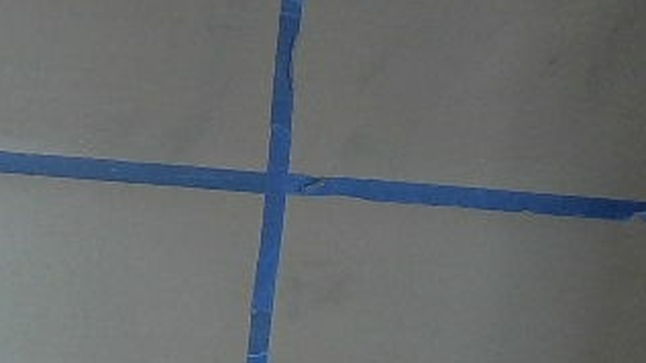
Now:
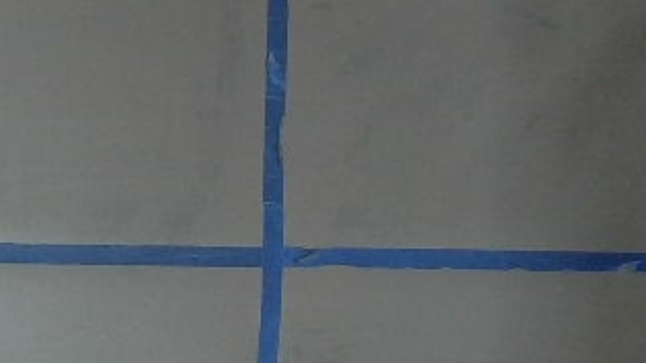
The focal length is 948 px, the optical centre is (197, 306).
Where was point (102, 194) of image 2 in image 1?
[103, 106]
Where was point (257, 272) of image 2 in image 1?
[259, 198]
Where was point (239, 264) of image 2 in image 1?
[241, 188]
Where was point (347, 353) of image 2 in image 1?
[346, 288]
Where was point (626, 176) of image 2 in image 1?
out of view
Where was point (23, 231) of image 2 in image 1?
[18, 139]
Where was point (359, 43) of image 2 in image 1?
out of view
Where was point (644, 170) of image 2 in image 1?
out of view
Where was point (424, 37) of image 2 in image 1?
out of view
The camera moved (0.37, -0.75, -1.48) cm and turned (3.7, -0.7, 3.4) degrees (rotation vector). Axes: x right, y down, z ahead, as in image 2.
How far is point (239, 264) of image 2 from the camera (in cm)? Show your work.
Same point in image 1: (241, 188)
Lens distortion: small
Corrected for the turn = (241, 188) rotated by (-3.7, 0.7, -3.4) degrees = (247, 247)
Parallax in y = 247 - 264 = -17 px
Pixels from centre = 247 - 306 = -59 px
Depth = (focal length × move down - pixels from centre × move ahead) / parallax = (948 × (-0.75) - (-59) × (-1.48)) / (-17) = (-711 - 87.32) / (-17) = -798.32 / (-17) = 47.0 cm
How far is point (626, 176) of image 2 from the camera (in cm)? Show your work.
Same point in image 1: out of view, so can't triangulate
Depth ≈ 46.9 cm
